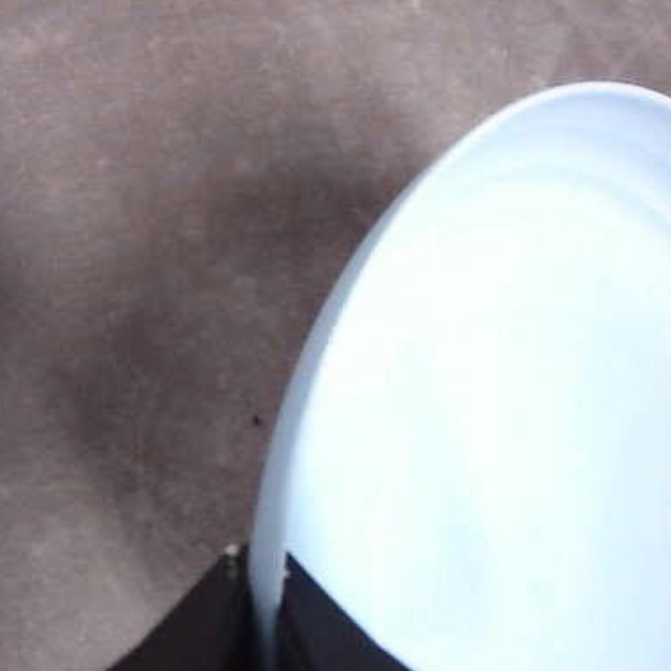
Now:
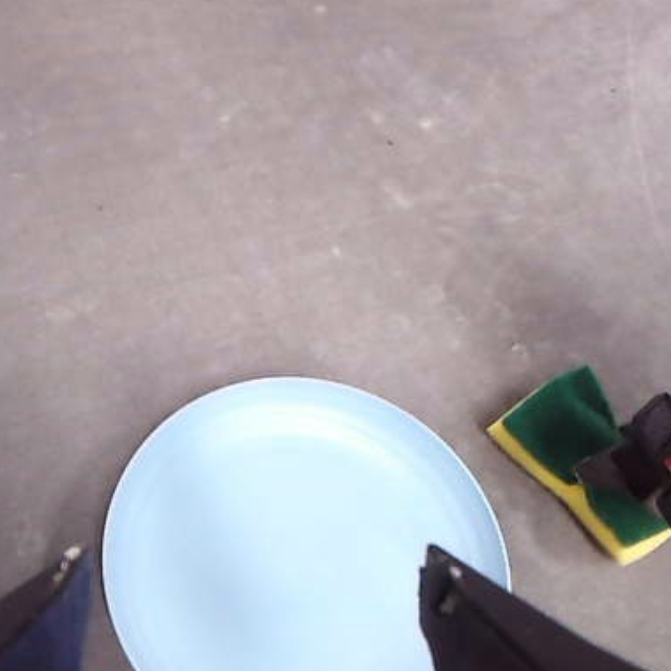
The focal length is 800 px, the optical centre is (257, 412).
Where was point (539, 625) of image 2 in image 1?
on the gripper
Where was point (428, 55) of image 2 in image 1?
out of view
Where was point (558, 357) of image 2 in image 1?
out of view
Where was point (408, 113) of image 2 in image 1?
out of view
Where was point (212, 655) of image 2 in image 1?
hidden
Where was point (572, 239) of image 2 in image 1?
out of view
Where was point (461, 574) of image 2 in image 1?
on the gripper
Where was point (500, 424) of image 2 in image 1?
hidden
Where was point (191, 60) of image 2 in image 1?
out of view
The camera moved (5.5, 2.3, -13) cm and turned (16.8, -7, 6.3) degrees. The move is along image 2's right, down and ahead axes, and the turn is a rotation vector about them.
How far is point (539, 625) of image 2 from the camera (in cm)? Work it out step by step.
Same point in image 1: it moves with the camera, so can't triangulate
Estimated depth ≈ 10.0 cm
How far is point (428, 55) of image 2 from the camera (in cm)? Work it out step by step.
Same point in image 1: out of view, so can't triangulate
Estimated depth ≈ 66.9 cm
